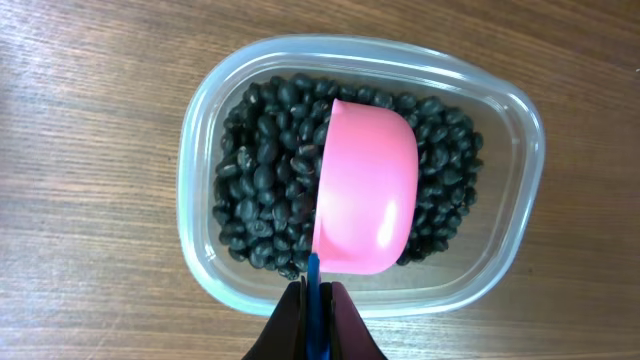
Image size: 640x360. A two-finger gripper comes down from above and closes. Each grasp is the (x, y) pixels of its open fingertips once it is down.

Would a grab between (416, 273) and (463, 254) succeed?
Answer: No

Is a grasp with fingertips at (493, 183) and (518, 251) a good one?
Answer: No

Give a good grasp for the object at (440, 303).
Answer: [[432, 243], [448, 283]]

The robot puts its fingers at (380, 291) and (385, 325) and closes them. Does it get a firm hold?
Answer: Yes

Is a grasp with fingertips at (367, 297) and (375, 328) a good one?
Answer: No

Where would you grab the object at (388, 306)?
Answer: [[379, 292], [387, 323]]

